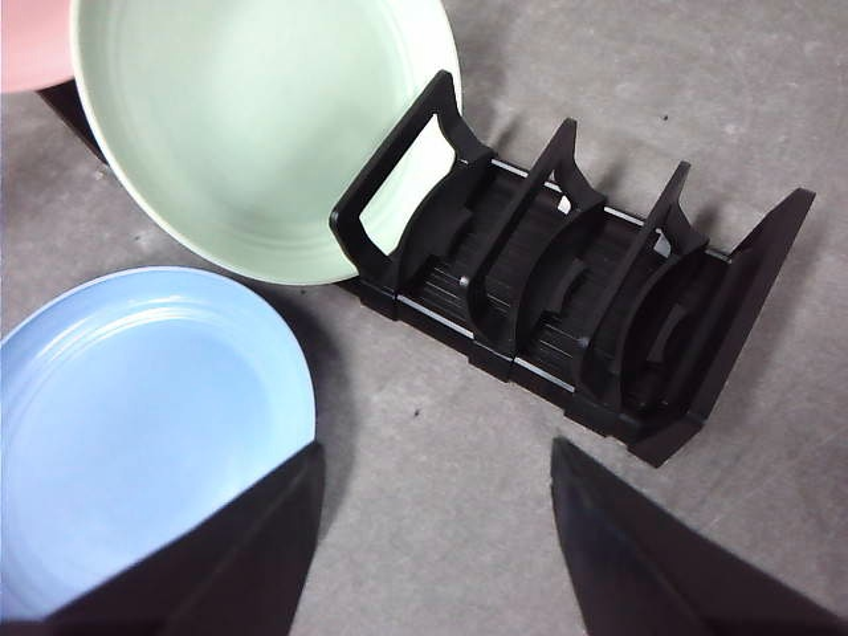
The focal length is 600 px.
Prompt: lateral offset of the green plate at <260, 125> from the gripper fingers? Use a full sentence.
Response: I need to move sideways to line up with the green plate at <260, 125>, and the move is 0.089 metres left.

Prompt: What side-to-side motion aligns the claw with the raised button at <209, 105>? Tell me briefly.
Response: I don't see a raised button.

